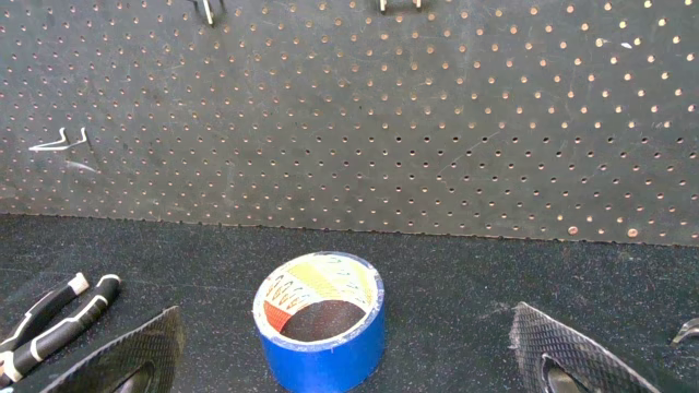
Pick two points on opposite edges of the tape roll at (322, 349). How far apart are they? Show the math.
Real size ≈ 8.7 cm
Edges: (255, 322), (384, 322)
Apparent size = 384 - 255 = 129 px
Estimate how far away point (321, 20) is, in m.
0.304
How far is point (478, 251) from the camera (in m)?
0.347
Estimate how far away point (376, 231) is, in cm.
38.7
